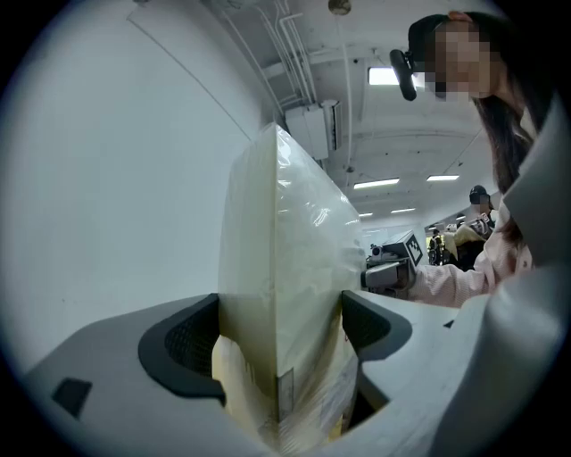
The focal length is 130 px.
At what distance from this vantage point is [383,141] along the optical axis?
2.345 meters

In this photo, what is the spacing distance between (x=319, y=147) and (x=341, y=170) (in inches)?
76.07

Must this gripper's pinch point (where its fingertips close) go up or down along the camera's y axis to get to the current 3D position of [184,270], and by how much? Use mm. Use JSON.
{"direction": "down", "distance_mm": 114}

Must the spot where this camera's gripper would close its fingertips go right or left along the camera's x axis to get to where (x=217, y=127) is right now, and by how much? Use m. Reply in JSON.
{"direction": "left", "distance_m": 0.410}

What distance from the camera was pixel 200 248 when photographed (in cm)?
53.7

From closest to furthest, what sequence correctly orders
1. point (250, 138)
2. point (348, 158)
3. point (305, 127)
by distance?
point (250, 138)
point (305, 127)
point (348, 158)

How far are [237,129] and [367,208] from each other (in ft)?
18.168

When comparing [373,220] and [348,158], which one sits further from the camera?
[373,220]

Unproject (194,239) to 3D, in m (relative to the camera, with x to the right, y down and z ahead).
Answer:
(-0.391, 0.051, 0.511)

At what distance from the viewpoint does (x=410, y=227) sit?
4.364 m

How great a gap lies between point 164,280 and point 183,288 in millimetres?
86

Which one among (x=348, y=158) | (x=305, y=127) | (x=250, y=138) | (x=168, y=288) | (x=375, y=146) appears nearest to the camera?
(x=168, y=288)

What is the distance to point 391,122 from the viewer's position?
5.892 feet

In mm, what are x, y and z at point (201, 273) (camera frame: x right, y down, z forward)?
(-371, 203, 521)

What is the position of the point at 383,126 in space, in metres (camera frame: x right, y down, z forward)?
(1.925, -1.998, 1.918)

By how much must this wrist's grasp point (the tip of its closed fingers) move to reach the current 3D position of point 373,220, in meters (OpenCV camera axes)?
(3.591, -0.331, 4.815)

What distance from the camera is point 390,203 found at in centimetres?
465.5

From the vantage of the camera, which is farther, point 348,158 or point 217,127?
point 348,158

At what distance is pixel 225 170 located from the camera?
0.722m

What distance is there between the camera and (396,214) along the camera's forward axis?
4650 mm

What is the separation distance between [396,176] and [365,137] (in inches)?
97.59

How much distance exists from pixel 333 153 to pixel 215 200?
3071 millimetres

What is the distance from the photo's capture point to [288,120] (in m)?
1.431

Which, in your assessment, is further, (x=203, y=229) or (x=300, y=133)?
(x=300, y=133)

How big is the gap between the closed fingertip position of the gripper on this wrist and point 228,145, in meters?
0.938

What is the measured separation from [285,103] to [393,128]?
2319mm

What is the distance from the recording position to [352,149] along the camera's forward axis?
2704 mm
